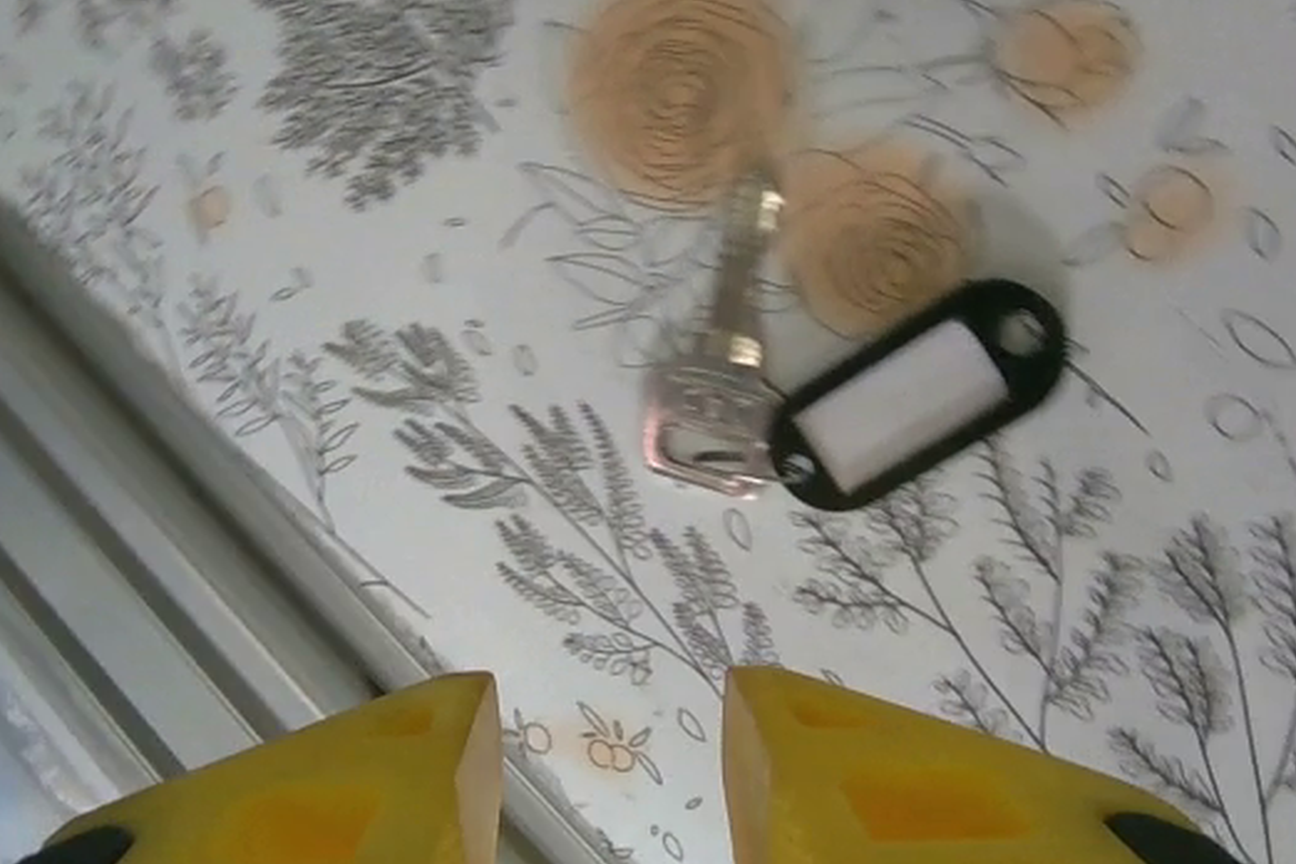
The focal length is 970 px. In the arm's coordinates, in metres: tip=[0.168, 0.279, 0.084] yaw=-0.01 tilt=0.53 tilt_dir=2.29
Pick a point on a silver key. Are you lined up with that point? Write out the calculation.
Silver key: pixel (713, 373)
Spot straight below the gripper: (768, 537)
Offset right in the image ~ -0.008 m
Offset up in the image ~ 0.027 m
Image right, in the arm's axes = (cos(yaw), sin(yaw)) = (cos(-0.01), sin(-0.01)) = (1.000, -0.010)
Image up, in the arm's axes = (-sin(yaw), cos(yaw)) = (0.010, 1.000)
Move = offset right * image right + offset up * image up = -0.008 * (1.000, -0.010) + 0.027 * (0.010, 1.000) = (-0.008, 0.027) m
Goal = tip + move = (0.168, 0.279) + (-0.008, 0.027) = (0.160, 0.306) m
Distance to move = sqrt((-0.008)**2 + 0.027**2) = 0.028 m
Lined up (within 0.02 m)? 0.028 >= 0.02, so no
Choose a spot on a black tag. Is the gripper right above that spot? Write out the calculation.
Black tag: pixel (917, 393)
Spot straight below the gripper: (768, 537)
Offset right in the image ~ 0.024 m
Offset up in the image ~ 0.024 m
Image right, in the arm's axes = (cos(yaw), sin(yaw)) = (cos(-0.01), sin(-0.01)) = (1.000, -0.010)
Image up, in the arm's axes = (-sin(yaw), cos(yaw)) = (0.010, 1.000)
Move = offset right * image right + offset up * image up = 0.024 * (1.000, -0.010) + 0.024 * (0.010, 1.000) = (0.024, 0.024) m
Goal = tip + move = (0.168, 0.279) + (0.024, 0.024) = (0.192, 0.303) m
Distance to move = sqrt(0.024**2 + 0.024**2) = 0.034 m
Lined up (within 0.02 m)? 0.034 >= 0.02, so no
